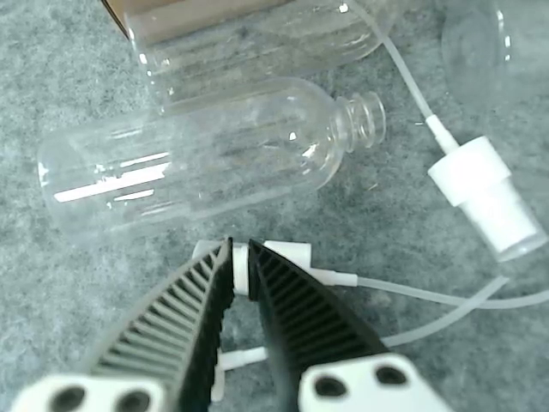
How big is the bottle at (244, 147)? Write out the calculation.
Real size ≈ 13.2 cm
Edges: (45, 199), (383, 111)
Size in the image = √((383 − 45)² + (199 − 111)²) = 349 px
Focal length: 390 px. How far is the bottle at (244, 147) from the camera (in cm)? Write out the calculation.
Distance from the camera = focal length × real size / size in the image = 390 × 13.2 / 349 = 14.8 cm
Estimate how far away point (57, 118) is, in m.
0.16
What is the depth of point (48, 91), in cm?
16.0
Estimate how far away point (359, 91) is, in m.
0.15
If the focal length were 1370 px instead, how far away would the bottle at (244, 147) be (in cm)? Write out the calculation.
Distance from the camera = focal length × real size / size in the image = 1370 × 13.2 / 349 = 51.8 cm
